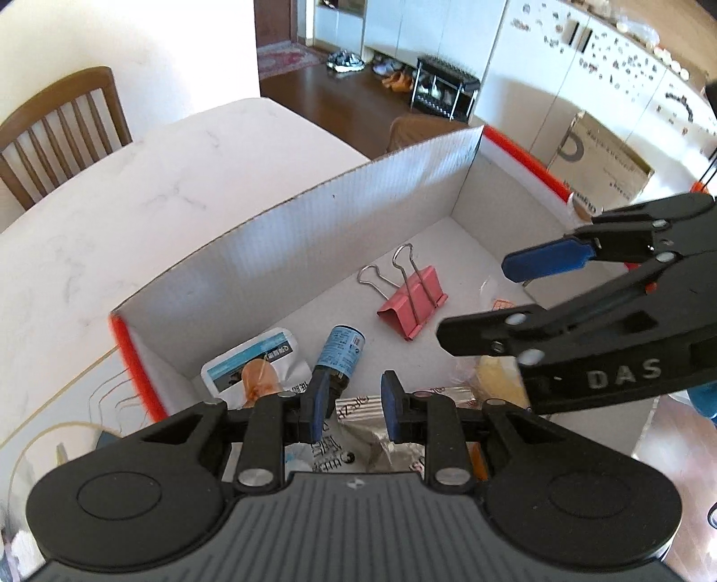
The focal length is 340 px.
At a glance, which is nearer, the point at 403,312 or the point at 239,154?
the point at 403,312

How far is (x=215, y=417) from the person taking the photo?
0.084m

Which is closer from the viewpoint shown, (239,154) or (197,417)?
(197,417)

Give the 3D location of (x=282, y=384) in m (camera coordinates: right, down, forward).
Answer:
(-0.048, 0.058, 0.219)

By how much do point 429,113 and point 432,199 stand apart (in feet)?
6.120

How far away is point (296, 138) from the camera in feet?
1.197

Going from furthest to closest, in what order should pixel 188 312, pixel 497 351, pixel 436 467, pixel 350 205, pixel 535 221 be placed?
pixel 535 221 → pixel 350 205 → pixel 188 312 → pixel 497 351 → pixel 436 467

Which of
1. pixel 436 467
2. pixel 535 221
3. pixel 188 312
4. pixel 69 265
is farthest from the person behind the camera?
pixel 69 265

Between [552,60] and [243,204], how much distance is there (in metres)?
1.687

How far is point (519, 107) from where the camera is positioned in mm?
1419

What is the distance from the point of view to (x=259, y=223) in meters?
0.161

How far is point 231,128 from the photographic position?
371 millimetres

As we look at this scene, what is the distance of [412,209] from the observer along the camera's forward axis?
258 mm

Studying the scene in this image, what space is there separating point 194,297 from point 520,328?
152 millimetres

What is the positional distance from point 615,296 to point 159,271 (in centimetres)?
31.4

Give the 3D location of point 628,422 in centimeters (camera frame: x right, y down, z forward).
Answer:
(26.1, 11.9, 22.3)

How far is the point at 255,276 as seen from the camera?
18.8 cm

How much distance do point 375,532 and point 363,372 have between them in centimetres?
19.2

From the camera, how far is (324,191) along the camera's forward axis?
6.94 inches

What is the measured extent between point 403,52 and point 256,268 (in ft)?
7.450

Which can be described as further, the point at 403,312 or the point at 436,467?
the point at 403,312

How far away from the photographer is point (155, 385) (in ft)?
0.405

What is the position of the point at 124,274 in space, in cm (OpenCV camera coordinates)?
(-21.3, -2.2, 25.8)
